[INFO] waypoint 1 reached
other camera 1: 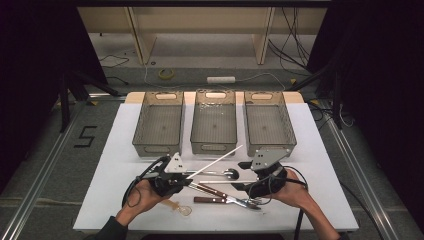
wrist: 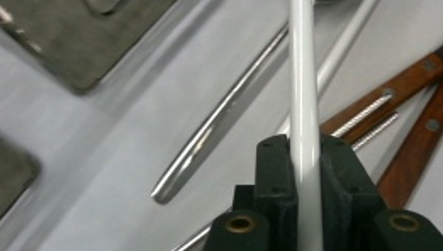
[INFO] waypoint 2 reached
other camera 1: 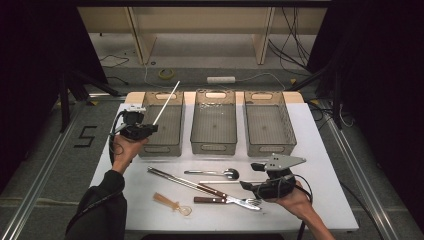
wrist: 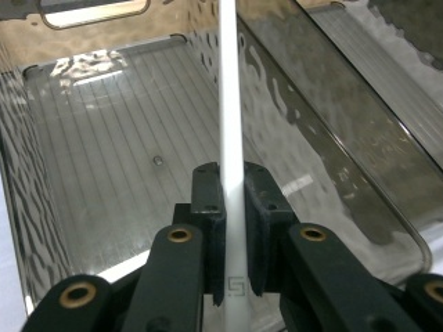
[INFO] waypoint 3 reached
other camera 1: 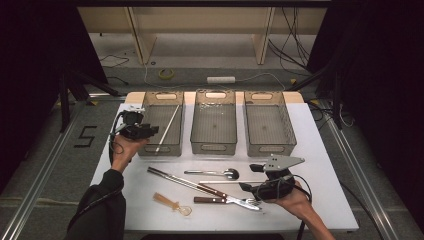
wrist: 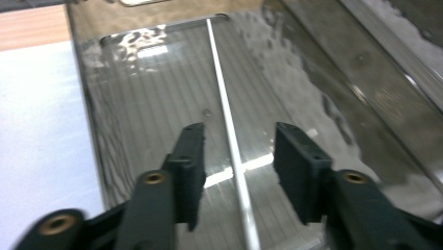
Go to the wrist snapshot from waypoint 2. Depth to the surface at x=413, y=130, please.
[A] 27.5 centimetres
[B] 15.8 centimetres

A

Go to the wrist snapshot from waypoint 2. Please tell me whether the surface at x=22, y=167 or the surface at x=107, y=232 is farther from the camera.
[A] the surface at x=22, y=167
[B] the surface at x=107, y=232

B

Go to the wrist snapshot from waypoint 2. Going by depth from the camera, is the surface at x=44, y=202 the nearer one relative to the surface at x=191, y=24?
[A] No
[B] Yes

B

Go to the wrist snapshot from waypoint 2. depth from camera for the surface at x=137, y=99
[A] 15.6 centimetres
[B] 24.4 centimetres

B

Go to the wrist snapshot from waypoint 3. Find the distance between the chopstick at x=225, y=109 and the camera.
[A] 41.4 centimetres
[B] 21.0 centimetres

B

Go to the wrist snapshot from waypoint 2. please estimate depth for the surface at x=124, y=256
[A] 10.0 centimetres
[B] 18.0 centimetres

B

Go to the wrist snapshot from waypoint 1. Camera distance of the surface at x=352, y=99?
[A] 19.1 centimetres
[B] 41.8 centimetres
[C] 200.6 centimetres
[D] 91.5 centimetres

A

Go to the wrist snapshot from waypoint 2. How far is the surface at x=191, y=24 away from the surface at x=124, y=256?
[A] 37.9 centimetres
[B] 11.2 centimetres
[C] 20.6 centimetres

C

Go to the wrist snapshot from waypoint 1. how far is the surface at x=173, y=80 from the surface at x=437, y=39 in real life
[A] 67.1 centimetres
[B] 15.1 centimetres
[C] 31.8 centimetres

B

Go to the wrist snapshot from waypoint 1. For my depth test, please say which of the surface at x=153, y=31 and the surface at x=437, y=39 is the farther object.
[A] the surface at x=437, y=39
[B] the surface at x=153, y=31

B

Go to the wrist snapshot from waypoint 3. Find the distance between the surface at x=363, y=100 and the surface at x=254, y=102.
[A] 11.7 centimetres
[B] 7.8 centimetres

A

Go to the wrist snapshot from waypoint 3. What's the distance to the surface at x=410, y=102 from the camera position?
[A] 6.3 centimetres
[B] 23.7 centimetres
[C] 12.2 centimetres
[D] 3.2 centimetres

B

